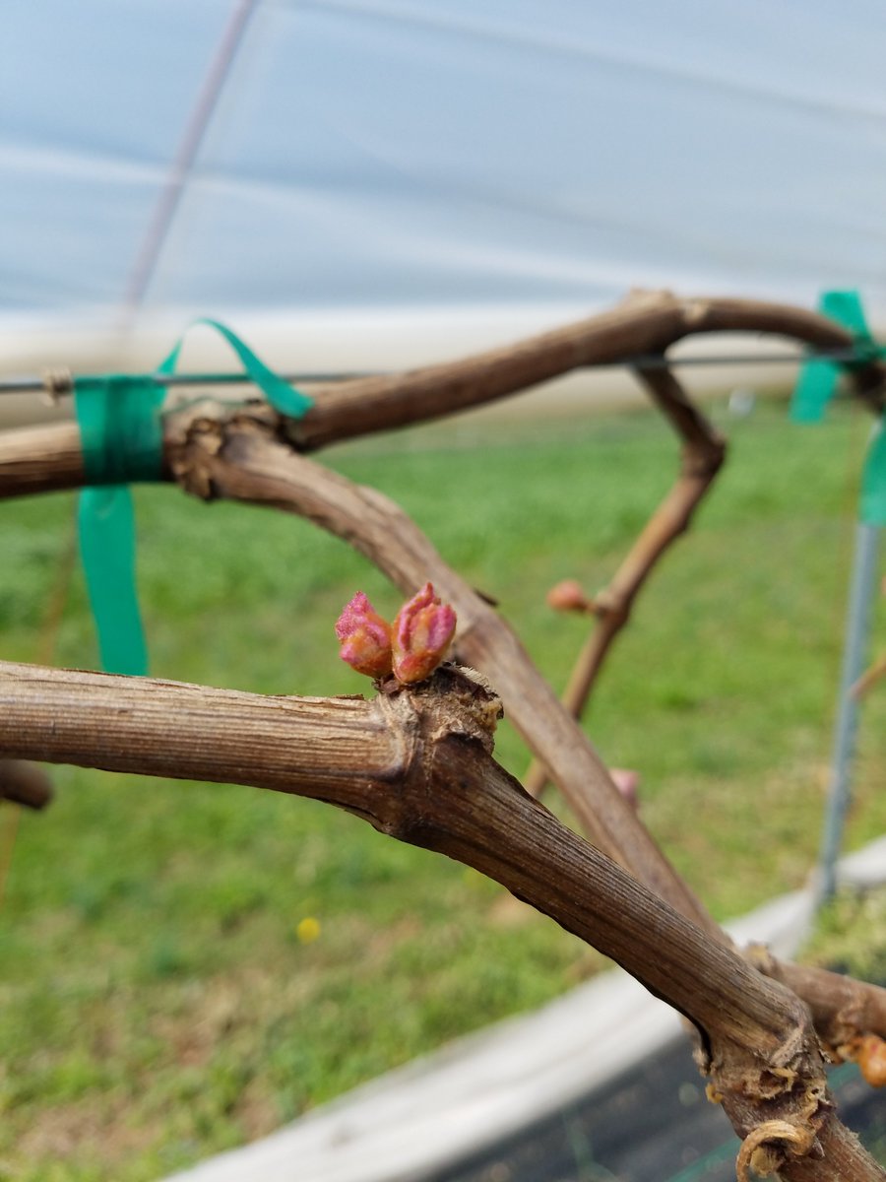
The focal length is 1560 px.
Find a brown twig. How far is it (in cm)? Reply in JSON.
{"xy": [648, 544], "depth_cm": 38.1}
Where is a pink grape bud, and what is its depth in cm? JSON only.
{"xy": [420, 634], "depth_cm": 20.1}
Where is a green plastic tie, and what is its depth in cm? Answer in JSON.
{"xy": [124, 465], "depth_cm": 30.4}
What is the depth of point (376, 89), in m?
0.369
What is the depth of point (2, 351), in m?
0.392
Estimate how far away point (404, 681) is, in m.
0.203
